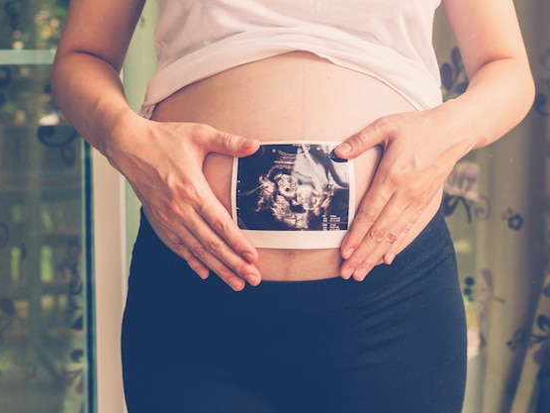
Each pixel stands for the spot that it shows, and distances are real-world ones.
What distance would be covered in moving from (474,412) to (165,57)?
135 centimetres

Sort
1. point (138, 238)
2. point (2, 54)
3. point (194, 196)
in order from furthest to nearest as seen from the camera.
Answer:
point (2, 54) > point (138, 238) > point (194, 196)

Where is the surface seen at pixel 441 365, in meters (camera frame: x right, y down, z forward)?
(0.20, 0.19, 0.77)

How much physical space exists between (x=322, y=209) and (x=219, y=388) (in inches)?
9.4

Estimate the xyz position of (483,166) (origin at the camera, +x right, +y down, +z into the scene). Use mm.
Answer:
(547, -104, 1703)

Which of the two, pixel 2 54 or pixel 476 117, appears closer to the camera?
pixel 476 117

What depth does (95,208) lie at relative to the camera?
174 cm

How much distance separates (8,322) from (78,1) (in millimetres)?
1159

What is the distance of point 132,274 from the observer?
2.74 ft

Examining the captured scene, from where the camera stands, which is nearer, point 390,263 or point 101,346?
point 390,263

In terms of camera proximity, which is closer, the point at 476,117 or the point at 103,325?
the point at 476,117

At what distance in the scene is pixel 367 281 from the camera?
0.73 m

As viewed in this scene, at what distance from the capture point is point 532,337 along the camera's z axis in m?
1.75

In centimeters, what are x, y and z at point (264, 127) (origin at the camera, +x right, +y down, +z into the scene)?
(-1, -9, 76)

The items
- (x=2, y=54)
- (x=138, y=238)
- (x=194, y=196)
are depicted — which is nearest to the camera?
(x=194, y=196)

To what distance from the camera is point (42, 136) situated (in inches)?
69.1

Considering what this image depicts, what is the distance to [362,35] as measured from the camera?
81 centimetres

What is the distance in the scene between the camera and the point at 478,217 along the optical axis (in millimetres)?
1718

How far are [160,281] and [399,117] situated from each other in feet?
1.10

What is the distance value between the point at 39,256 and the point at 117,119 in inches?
44.5

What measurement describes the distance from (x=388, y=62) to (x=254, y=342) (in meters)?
0.37

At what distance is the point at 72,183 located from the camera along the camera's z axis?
176 centimetres

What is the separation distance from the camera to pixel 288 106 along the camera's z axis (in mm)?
761
